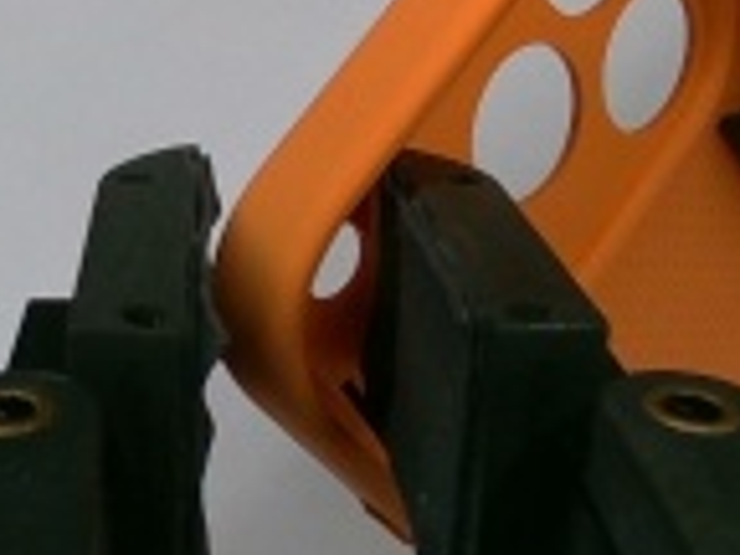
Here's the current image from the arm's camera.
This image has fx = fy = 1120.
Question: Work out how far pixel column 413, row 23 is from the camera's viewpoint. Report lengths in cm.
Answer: 10.2

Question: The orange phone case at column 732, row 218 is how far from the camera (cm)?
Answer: 14.4

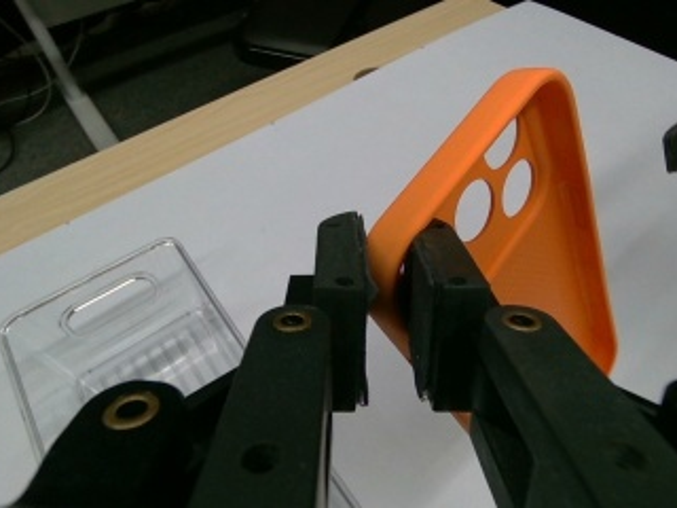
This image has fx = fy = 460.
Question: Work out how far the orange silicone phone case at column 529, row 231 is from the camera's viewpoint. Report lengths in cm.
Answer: 12.8

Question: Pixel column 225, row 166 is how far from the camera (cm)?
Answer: 41.0

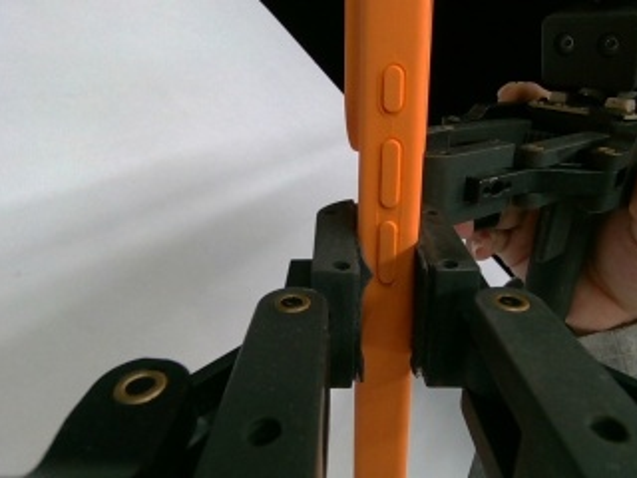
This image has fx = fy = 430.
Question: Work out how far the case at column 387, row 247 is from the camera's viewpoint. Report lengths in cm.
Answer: 9.0

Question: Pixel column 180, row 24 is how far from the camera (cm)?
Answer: 39.6

